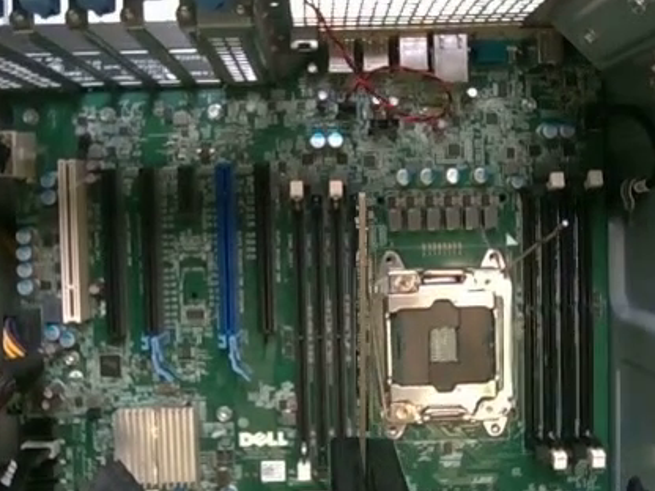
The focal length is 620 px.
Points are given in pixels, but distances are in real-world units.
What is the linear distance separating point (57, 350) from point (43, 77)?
0.145 m

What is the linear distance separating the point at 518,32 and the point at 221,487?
0.290 m

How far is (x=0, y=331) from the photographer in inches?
12.92

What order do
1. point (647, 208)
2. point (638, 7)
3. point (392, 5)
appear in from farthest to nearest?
point (647, 208), point (392, 5), point (638, 7)

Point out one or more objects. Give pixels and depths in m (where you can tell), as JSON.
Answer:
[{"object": "socket", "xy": [444, 343], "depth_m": 0.343}, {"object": "ram", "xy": [361, 313]}]

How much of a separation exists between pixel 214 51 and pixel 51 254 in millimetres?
157

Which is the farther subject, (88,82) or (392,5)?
(88,82)

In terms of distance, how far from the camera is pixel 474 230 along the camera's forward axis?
0.341 m

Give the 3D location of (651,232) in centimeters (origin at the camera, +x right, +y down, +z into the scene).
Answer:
(16.0, -0.7, 30.7)

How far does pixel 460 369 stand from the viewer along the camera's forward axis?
1.126ft

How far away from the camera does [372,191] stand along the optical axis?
33.9 centimetres

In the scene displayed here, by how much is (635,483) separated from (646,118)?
16.7 cm

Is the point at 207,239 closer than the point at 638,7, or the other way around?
the point at 638,7

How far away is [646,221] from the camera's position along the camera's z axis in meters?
0.312

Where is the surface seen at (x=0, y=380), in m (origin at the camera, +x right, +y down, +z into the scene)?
(-0.142, 0.058, 0.267)

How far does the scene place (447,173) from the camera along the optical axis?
33.3 cm

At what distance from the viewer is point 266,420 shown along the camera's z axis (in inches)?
13.59

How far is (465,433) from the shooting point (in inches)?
13.68
